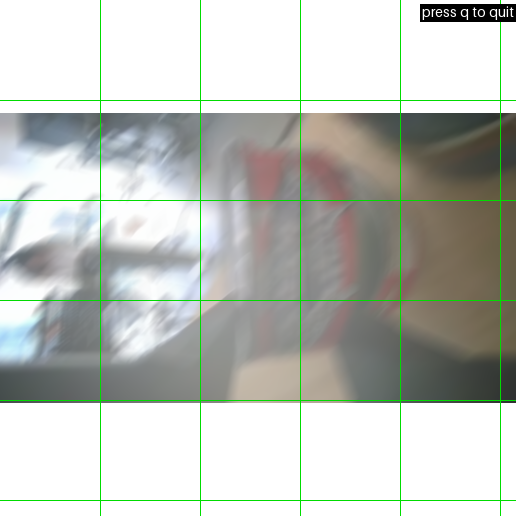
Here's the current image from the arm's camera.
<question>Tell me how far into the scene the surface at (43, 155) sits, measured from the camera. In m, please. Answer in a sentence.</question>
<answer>Along the camera's viewing axis, the surface at (43, 155) is 3.23 m out.</answer>
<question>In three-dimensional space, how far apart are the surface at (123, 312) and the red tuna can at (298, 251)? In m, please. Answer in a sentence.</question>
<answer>As the crow flies, the surface at (123, 312) to the red tuna can at (298, 251) is 3.28 m.</answer>
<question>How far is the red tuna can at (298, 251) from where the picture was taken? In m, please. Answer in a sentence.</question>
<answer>The depth of the red tuna can at (298, 251) is 0.07 m.</answer>
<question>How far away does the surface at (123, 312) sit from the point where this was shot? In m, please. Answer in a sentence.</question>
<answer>From the viewpoint of this photo, the surface at (123, 312) is 2.90 m away.</answer>
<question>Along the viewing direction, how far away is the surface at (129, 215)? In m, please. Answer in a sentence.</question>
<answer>The camera is separated from the surface at (129, 215) by 3.77 m.</answer>
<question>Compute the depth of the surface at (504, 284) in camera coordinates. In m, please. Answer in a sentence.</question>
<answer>From the lens, the surface at (504, 284) is about 0.10 m away.</answer>
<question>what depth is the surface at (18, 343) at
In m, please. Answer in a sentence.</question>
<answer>The estimated depth of the surface at (18, 343) from the camera is 2.66 m.</answer>
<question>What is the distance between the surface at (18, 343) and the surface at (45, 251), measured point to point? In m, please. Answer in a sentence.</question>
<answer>The Euclidean distance from the surface at (18, 343) to the surface at (45, 251) measures 1.16 m.</answer>
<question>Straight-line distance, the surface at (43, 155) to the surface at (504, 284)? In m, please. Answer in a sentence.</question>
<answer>The vector from the surface at (43, 155) to the surface at (504, 284) has a length of 4.40 m.</answer>
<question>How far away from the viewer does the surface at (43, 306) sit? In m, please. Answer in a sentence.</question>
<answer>The surface at (43, 306) appears at a camera distance of 1.79 m.</answer>
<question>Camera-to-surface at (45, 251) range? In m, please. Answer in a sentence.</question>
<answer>The estimated depth of the surface at (45, 251) from the camera is 2.29 m.</answer>
